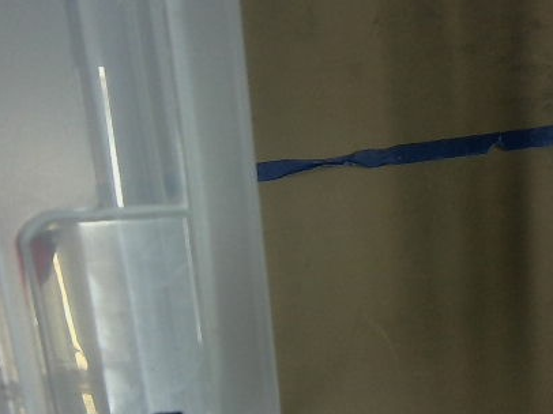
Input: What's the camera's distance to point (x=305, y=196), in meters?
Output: 0.323 meters from the camera.
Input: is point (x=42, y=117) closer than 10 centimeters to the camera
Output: nope
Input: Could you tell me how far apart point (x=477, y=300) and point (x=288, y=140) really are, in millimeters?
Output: About 132 millimeters.
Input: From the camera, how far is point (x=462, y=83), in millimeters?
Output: Close to 303 millimeters.
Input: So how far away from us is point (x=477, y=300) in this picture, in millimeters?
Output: 330 millimeters, roughly.
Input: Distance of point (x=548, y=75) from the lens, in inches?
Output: It's about 11.8 inches away.
